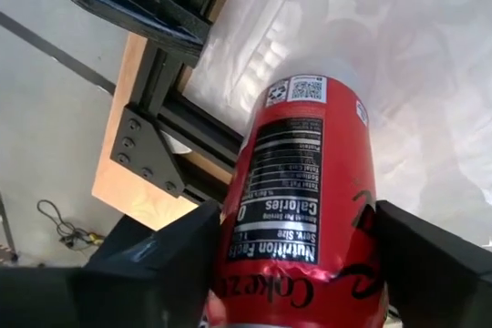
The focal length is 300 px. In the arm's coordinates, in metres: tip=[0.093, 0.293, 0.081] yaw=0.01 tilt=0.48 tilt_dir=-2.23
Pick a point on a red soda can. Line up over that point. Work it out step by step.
Red soda can: at (304, 190)
Spot straight below the gripper: (329, 106)
Offset right in the picture ≈ 0.004 m
Offset up in the picture ≈ 0.019 m, ignoring height (the point only appears below the landing spot because of the viewpoint)
Picture right, in the arm's axes = (cos(yaw), sin(yaw)) = (cos(0.01), sin(0.01)) = (1.000, 0.010)
Picture up, in the arm's axes = (-sin(yaw), cos(yaw)) = (-0.010, 1.000)
Move = offset right · picture right + offset up · picture up = 0.004 · (1.000, 0.010) + 0.019 · (-0.010, 1.000) = (0.004, 0.019) m
Target = tip + move = (0.093, 0.293) + (0.004, 0.019) = (0.097, 0.312) m
Length of the move = √(0.004² + 0.019²) = 0.019 m
Lined up already (within 0.02 m)? 0.019 < 0.02, so yes
